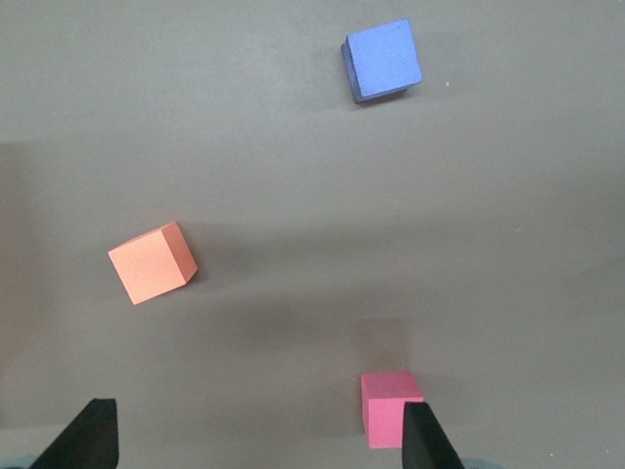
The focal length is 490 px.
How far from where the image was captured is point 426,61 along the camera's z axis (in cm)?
50.8

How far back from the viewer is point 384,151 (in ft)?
1.720

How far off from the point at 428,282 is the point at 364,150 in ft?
0.542

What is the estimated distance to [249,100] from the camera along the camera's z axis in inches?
19.99

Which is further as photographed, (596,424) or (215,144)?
(596,424)

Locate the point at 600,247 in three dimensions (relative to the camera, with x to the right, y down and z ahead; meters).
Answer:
(0.324, 0.014, 0.555)

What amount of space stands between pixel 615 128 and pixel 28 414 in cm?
74.7

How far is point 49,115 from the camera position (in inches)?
19.77

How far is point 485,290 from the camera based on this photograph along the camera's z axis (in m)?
0.560

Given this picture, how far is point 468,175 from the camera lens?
1.750 ft

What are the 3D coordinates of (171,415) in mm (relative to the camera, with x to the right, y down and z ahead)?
(-169, 217, 575)

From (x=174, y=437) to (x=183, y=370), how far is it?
0.289 feet

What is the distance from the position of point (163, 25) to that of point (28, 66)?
5.91 inches

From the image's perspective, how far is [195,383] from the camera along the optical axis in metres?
0.568

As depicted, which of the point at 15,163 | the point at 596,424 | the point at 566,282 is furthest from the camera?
the point at 596,424

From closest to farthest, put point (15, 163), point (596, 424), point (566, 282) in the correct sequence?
point (15, 163) < point (566, 282) < point (596, 424)

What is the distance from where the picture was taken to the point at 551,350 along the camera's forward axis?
1.894 ft

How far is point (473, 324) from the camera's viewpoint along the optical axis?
56.7cm

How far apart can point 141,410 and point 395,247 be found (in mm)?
357

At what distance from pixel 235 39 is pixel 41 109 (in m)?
0.220

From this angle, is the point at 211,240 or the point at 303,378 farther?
the point at 303,378

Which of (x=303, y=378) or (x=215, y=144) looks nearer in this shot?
(x=215, y=144)

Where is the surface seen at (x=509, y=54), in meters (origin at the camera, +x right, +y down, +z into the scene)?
(0.205, -0.188, 0.510)
